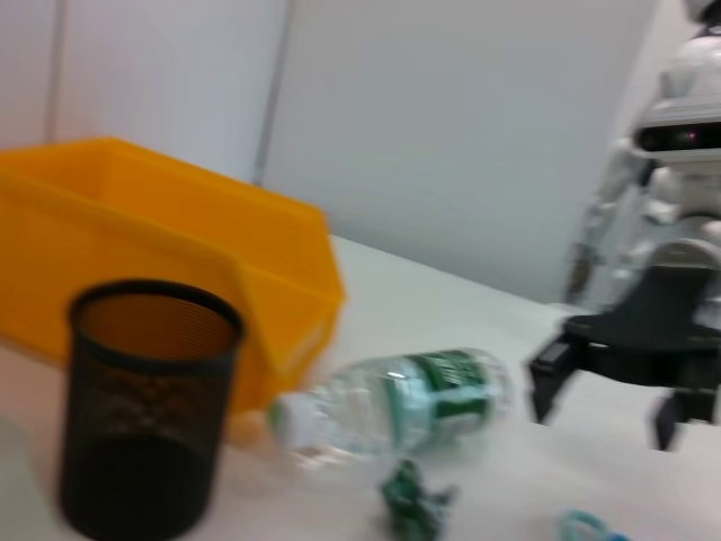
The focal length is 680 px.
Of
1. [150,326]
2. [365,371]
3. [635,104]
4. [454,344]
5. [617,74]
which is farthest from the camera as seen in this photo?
[635,104]

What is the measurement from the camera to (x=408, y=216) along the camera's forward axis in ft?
2.816

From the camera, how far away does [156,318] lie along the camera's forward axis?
36.3cm

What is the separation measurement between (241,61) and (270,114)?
124 mm

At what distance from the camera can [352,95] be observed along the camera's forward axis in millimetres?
824

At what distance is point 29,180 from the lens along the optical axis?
0.406m

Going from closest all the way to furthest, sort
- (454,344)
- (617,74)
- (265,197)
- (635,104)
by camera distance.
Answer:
(265,197)
(454,344)
(617,74)
(635,104)

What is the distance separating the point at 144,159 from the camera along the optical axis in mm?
526

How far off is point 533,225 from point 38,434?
0.608 meters

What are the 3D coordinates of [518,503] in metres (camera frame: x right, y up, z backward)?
(0.105, -0.145, -0.437)

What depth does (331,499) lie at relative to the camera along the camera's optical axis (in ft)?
1.297

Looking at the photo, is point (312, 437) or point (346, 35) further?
point (346, 35)

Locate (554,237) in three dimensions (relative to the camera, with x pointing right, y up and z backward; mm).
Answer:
(242, 43, -826)

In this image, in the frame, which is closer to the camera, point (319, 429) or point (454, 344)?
point (319, 429)

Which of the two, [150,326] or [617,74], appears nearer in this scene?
[150,326]

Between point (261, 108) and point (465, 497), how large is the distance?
1.821 ft

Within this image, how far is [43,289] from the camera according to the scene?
43.6cm

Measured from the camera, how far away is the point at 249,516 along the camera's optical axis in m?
0.367

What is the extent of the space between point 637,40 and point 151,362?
66.1 cm

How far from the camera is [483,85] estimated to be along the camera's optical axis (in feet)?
2.580

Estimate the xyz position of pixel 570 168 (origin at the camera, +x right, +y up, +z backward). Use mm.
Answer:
(251, 121, -797)

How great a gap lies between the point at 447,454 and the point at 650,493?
5.87 inches

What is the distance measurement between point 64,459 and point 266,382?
0.115 metres
